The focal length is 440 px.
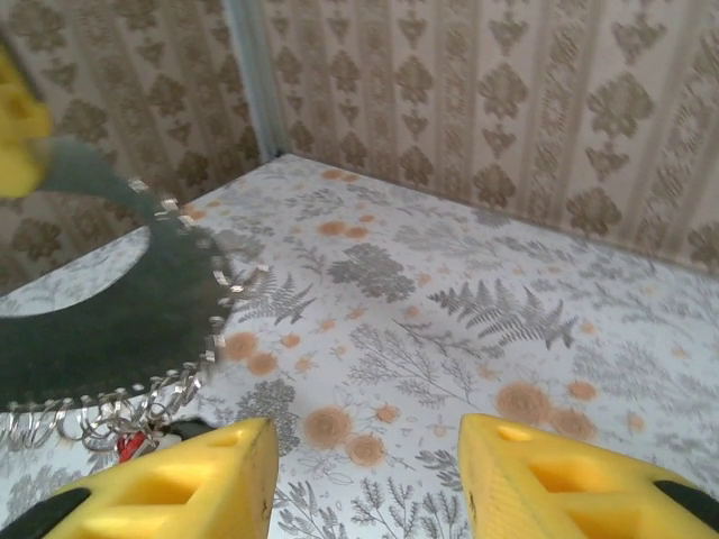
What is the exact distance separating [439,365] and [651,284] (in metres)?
0.266

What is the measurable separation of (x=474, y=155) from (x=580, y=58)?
0.190 metres

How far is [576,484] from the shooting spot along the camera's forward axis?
71 mm

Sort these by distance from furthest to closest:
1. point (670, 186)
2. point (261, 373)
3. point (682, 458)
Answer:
point (670, 186) > point (261, 373) > point (682, 458)

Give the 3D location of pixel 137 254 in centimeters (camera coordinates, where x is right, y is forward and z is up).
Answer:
(-33.5, 64.8, 2.2)

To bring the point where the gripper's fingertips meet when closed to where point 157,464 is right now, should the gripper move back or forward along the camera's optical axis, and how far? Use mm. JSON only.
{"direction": "back", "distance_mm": 23}

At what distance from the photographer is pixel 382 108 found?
2.346 feet

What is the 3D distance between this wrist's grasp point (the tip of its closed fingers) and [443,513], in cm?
27.5

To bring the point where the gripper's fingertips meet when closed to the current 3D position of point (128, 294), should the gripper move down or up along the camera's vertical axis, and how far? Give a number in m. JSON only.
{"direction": "up", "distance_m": 0.025}

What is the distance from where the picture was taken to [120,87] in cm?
69.7

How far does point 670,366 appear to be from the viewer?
0.399 meters

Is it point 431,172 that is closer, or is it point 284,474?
point 284,474

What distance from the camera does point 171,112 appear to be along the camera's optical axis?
0.770m

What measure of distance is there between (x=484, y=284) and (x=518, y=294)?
4.0cm

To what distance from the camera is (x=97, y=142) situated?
698mm

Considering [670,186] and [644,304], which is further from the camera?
[670,186]

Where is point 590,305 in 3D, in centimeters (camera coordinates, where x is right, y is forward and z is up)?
(24.5, 47.0, -4.0)

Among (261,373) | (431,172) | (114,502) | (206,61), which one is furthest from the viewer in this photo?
(206,61)

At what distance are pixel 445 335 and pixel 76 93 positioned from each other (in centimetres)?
64.7

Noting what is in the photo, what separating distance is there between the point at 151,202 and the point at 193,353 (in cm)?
6.7

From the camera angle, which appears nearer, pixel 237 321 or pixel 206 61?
pixel 237 321

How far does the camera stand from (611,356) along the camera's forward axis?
41.5cm

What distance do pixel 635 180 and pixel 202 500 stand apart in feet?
1.934

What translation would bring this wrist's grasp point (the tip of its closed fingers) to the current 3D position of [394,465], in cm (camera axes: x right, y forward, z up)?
(2.5, 26.0, -12.3)

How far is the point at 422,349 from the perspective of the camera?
447 millimetres

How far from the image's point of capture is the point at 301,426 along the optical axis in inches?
15.38

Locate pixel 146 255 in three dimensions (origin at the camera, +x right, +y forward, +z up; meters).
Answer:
(-0.088, 0.177, 0.006)
